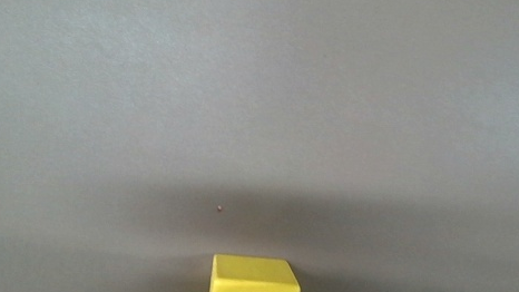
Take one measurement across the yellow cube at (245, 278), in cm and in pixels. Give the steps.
Physical size ≈ 5.1 cm
Edges: (212, 273), (299, 286)
Size in pixels = sqrt((299 - 212)^2 + (286 - 273)^2) = 88 px
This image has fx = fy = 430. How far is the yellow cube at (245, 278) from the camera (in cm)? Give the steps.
Distance from the camera = focal length * physical size / size in pixels = 430 * 5.1 / 88 = 24.9 cm
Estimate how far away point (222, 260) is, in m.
0.28
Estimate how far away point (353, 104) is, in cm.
28.8
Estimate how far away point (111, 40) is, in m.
0.27
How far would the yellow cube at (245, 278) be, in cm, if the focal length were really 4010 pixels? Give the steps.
Distance from the camera = focal length * physical size / size in pixels = 4010 * 5.1 / 88 = 232.4 cm
